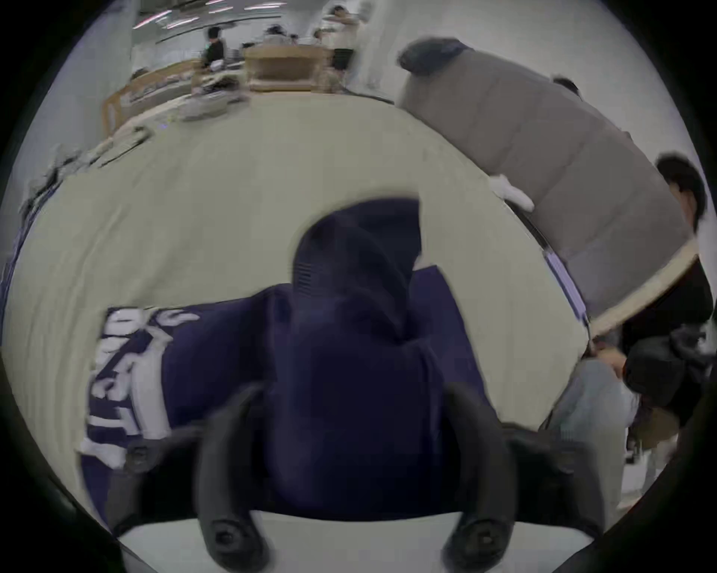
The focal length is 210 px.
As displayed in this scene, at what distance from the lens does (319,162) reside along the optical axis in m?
0.252

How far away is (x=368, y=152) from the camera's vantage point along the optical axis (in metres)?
0.304

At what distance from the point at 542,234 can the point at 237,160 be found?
64.5 cm

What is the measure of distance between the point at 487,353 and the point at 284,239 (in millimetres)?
219

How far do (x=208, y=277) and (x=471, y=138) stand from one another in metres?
0.736

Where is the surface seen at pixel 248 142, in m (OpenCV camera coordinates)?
(-0.167, -0.220, 0.246)

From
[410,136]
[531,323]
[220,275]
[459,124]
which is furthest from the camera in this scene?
[459,124]

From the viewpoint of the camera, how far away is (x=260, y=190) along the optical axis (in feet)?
0.660

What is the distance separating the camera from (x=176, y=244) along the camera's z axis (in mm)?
144

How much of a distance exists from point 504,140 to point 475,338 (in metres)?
0.572

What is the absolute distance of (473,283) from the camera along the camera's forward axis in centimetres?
21.6

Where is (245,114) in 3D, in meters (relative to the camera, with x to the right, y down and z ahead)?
(-0.239, -0.364, 0.305)

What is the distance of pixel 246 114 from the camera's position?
30.6 cm

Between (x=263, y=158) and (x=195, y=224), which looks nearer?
(x=195, y=224)

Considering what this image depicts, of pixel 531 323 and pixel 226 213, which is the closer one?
pixel 226 213

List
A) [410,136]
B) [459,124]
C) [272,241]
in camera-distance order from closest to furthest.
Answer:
1. [272,241]
2. [410,136]
3. [459,124]

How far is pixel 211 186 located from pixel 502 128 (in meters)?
0.675

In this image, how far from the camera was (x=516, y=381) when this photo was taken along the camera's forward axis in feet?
0.554

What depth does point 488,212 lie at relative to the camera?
0.322 m

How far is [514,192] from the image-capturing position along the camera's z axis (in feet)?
1.313

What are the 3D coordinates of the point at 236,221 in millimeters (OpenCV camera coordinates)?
(-116, -63, 174)

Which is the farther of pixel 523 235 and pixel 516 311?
pixel 523 235
